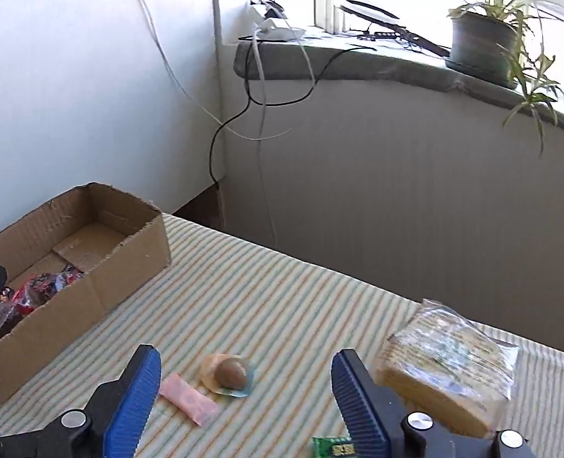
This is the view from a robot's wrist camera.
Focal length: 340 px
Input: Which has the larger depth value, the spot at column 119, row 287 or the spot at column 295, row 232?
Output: spot at column 295, row 232
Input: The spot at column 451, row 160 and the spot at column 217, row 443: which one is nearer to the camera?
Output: spot at column 217, row 443
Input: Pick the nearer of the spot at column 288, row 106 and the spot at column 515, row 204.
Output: spot at column 515, row 204
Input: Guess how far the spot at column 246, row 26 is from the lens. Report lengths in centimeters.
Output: 67.9
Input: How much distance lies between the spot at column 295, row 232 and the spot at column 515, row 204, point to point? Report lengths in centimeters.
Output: 46.5
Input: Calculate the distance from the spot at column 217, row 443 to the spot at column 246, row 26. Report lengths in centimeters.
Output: 78.4
